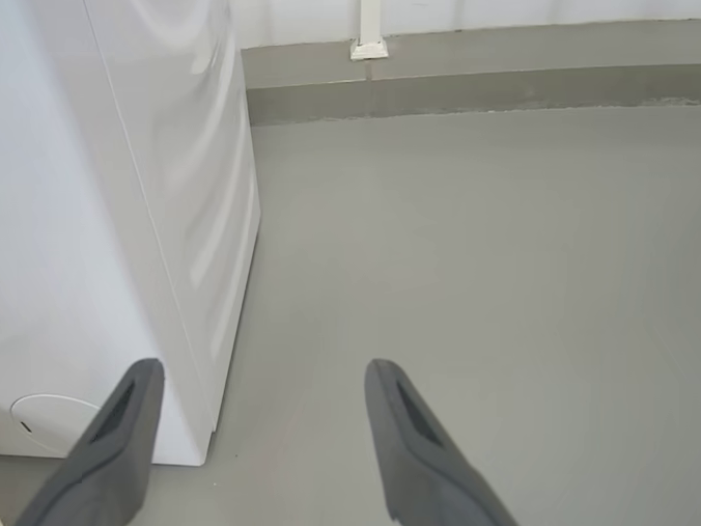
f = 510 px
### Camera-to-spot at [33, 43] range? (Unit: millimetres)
roughly 186 mm

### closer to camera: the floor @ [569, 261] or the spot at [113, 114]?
the spot at [113, 114]

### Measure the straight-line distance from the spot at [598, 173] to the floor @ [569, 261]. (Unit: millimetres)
roughly 224 mm

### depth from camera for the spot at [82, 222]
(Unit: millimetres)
roughly 242 mm

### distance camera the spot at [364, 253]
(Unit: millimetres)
roughly 681 mm

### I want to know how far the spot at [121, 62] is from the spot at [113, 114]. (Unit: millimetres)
roughly 30 mm

